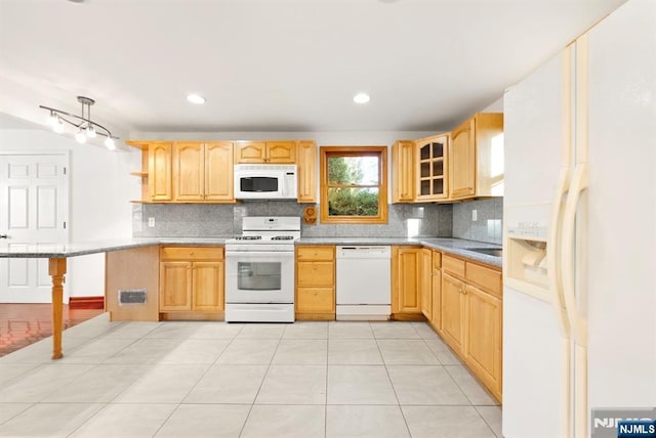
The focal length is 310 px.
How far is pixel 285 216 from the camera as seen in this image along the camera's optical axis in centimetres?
404

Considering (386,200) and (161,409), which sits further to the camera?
(386,200)

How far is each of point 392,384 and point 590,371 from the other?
139 centimetres

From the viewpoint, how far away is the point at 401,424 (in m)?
1.72

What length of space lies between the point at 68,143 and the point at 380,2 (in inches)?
175

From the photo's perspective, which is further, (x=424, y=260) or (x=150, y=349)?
(x=424, y=260)

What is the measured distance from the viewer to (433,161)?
3439mm

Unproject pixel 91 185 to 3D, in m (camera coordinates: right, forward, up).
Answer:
(-3.13, 4.07, 0.44)

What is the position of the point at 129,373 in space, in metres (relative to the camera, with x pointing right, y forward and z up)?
(-1.47, 2.28, -1.15)

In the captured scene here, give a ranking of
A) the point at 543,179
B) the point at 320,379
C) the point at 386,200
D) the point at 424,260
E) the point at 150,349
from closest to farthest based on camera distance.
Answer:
the point at 543,179
the point at 320,379
the point at 150,349
the point at 424,260
the point at 386,200

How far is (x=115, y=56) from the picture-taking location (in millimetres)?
2230

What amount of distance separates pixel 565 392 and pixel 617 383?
22cm

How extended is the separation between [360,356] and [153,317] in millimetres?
2424

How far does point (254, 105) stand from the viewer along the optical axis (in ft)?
10.4

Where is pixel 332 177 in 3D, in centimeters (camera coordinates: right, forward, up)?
(6, 415, 56)

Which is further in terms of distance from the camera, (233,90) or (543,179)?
(233,90)

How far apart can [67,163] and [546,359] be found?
531cm

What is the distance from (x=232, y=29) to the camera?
6.30 ft

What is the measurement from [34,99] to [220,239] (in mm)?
2092

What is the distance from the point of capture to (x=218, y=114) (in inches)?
134

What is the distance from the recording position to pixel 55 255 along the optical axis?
2166mm

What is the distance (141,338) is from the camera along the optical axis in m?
2.99

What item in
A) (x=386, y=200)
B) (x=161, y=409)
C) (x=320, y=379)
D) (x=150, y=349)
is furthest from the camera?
(x=386, y=200)
